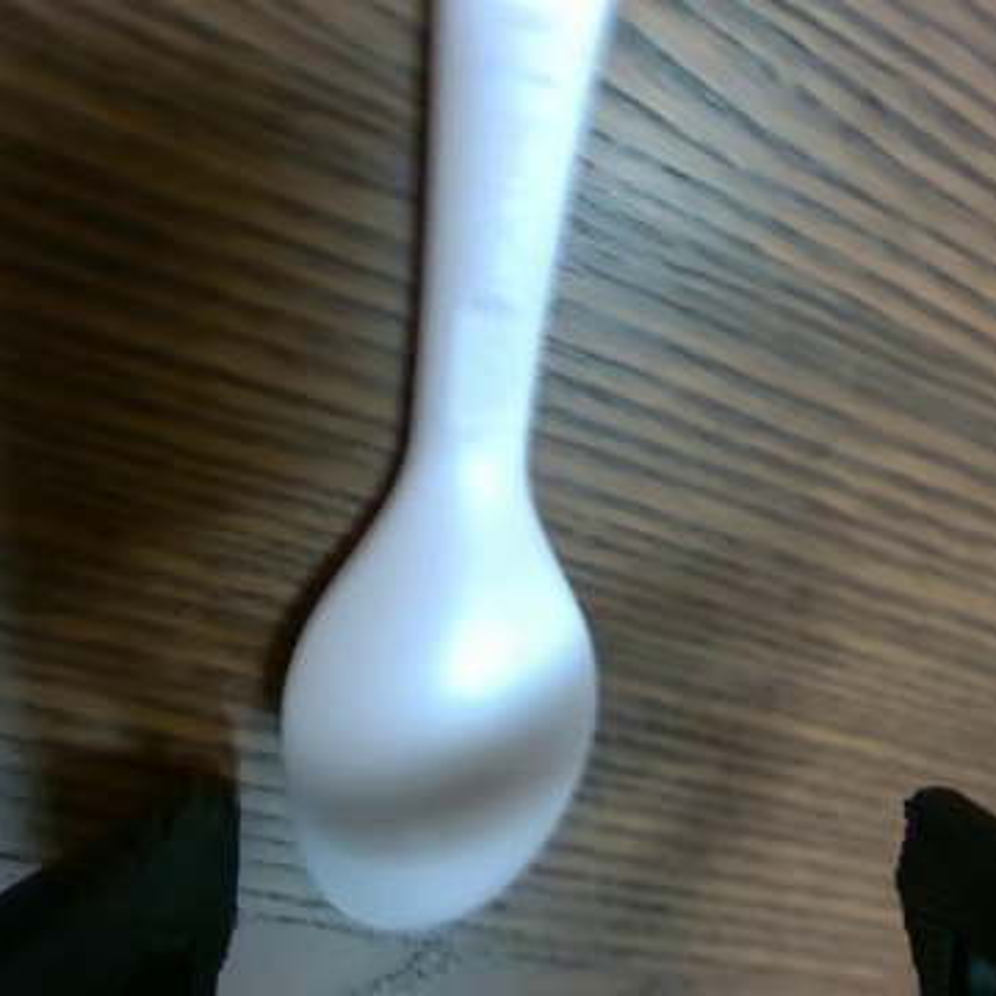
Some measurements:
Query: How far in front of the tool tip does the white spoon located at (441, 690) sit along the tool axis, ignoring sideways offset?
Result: 0.3 inches
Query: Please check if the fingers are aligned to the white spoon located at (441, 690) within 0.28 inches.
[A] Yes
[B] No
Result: [B]
